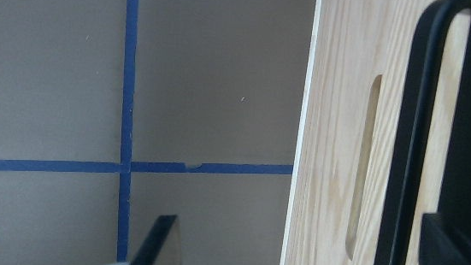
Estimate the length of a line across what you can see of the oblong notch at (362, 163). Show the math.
Real size ≈ 12.1 cm
Endpoints: (347, 256), (377, 75)
Size in the image = sqrt((377 - 347)^2 + (256 - 75)^2) = 183 px
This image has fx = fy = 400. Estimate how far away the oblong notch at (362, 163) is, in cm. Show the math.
Depth = focal length * real size / size in the image = 400 * 12.1 / 183 = 26.4 cm
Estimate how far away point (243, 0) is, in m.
0.38
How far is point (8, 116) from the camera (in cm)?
34.8
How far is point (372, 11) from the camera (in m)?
0.27
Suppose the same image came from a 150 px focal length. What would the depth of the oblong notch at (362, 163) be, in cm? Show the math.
Depth = focal length * real size / size in the image = 150 * 12.1 / 183 = 9.9 cm
